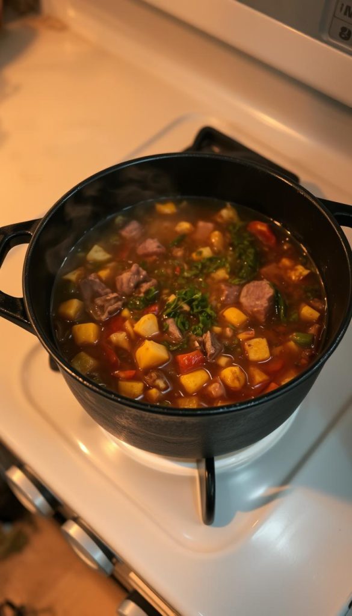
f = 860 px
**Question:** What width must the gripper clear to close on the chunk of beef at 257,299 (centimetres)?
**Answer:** 3.2

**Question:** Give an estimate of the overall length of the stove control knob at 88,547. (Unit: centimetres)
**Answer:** 5.1

